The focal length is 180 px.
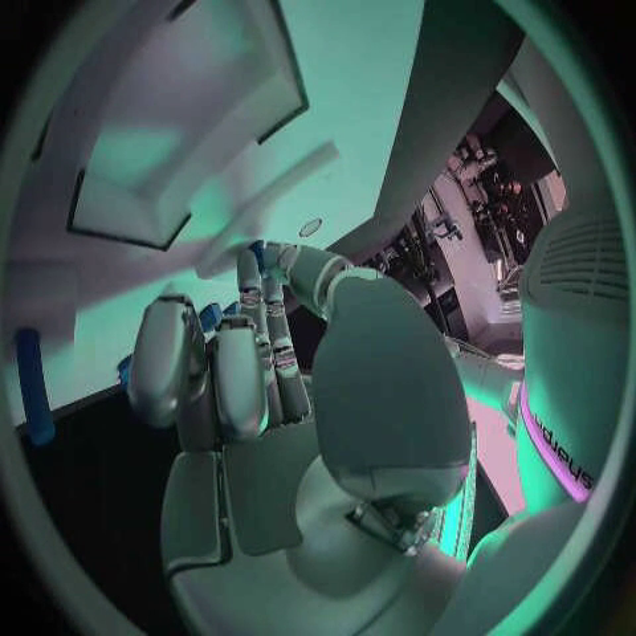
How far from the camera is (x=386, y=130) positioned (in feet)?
0.289

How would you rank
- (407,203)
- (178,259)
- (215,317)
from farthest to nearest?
(407,203) > (215,317) > (178,259)

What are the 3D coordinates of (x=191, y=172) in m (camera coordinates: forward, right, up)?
(0.040, -0.038, 0.036)

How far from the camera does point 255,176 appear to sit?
0.075 m

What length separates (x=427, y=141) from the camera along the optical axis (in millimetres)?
115

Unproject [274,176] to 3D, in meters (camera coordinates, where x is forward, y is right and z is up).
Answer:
(0.083, -0.021, 0.061)

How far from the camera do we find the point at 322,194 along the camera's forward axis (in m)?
0.121

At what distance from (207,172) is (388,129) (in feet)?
0.376

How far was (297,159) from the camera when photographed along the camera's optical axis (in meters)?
0.081

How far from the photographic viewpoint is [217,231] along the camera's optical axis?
0.304 feet

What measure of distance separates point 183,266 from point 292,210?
7.9 centimetres

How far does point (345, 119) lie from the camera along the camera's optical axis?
7.0 centimetres

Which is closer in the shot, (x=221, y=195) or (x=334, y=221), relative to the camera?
(x=221, y=195)

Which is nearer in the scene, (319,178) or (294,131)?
(294,131)

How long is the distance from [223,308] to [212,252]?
9.9 cm

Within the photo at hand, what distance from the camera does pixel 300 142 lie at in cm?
7.1

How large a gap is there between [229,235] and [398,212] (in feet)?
1.012

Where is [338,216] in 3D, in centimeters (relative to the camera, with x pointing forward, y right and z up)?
(17.3, 2.6, 8.5)

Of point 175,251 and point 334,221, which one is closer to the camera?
point 175,251

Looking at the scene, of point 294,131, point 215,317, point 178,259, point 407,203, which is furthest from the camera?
point 407,203

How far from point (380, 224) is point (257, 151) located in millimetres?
296

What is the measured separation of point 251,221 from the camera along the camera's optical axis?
0.098m

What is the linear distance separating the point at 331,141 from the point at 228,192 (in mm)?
60
